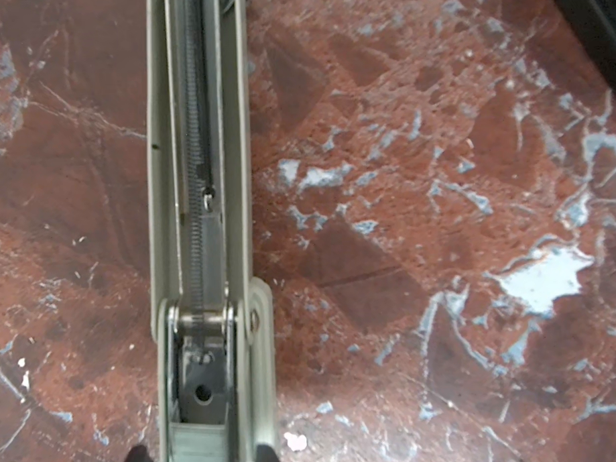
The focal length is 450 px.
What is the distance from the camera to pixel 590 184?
5.34 inches

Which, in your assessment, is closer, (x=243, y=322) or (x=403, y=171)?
(x=243, y=322)

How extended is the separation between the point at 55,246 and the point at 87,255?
0.011 metres

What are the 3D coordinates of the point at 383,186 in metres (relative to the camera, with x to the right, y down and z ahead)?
(0.019, -0.012, 0.132)

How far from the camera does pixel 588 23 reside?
12.8 cm

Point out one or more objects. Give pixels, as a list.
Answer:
- beige stapler (196, 94)

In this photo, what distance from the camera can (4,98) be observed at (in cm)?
12.2

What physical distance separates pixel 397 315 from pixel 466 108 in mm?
55

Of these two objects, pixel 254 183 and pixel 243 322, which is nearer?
pixel 243 322

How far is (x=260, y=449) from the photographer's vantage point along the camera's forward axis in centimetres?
9.2

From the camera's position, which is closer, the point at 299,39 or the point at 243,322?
the point at 243,322

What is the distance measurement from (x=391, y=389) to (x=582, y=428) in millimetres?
48

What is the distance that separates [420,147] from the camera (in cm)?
13.2

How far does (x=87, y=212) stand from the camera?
0.416 ft

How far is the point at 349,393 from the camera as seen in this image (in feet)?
0.444

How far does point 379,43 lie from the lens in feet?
0.425

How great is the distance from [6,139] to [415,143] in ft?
0.399

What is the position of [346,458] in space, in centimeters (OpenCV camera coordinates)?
(0.9, 6.0, 13.7)
